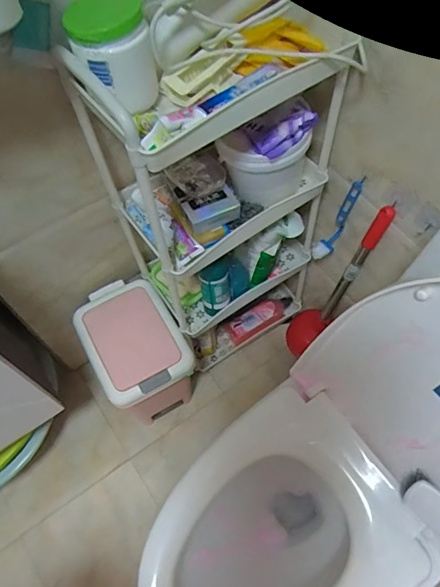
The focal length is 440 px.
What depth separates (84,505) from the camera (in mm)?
1113

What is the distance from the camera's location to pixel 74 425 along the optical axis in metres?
1.192

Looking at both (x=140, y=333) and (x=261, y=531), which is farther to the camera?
(x=140, y=333)

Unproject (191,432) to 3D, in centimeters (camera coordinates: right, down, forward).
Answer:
(-7.6, 37.0, 118.8)

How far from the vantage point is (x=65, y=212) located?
802 millimetres

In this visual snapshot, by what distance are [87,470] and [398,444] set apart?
788 millimetres

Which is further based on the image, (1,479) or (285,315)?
(285,315)

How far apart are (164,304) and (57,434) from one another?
494 mm

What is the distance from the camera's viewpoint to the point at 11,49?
55.1 centimetres

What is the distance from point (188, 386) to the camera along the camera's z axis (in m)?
1.190

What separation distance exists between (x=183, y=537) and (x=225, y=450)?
5.85 inches

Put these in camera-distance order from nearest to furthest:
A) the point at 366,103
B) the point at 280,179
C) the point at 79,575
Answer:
the point at 366,103 < the point at 280,179 < the point at 79,575

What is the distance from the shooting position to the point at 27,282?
35.70 inches

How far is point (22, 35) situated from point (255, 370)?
0.944 metres

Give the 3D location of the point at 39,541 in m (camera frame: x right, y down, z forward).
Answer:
(-0.432, 0.594, 1.067)

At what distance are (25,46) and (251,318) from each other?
0.861 metres

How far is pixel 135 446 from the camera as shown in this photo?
116.9 cm

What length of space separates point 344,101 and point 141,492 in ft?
3.251

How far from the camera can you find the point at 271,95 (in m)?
0.580

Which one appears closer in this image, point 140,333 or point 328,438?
point 328,438

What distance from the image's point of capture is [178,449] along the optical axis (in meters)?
1.169

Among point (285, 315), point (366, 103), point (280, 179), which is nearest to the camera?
point (366, 103)

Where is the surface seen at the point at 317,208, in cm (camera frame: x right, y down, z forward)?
(20.6, -18.1, 94.2)
